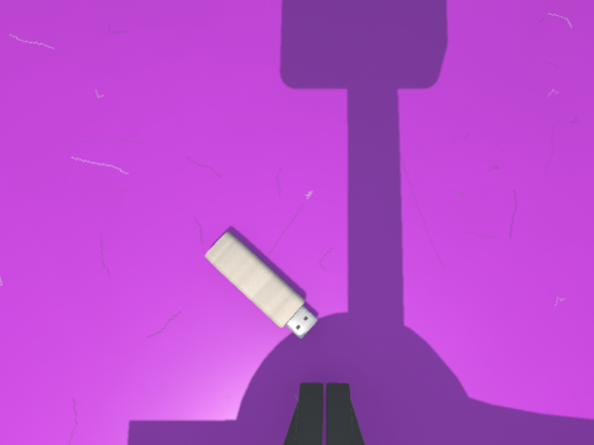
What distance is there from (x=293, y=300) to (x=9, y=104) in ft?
0.410

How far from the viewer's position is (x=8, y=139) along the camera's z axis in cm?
15.1

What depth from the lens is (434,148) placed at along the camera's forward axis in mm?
144

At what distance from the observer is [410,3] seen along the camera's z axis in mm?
154

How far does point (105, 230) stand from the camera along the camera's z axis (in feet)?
0.472

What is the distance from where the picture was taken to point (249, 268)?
13.3 centimetres

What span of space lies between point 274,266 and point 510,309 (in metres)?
0.081

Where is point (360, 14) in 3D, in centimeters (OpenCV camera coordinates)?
(2.5, -8.0, 15.4)

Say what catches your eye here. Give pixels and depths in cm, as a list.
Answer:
- plug (260, 284): 13.2 cm

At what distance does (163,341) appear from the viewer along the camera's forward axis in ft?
0.448

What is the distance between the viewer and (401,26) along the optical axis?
0.500 feet

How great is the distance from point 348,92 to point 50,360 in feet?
0.446

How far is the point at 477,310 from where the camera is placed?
0.133 metres

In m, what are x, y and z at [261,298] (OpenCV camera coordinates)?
(-0.011, 0.024, 0.131)
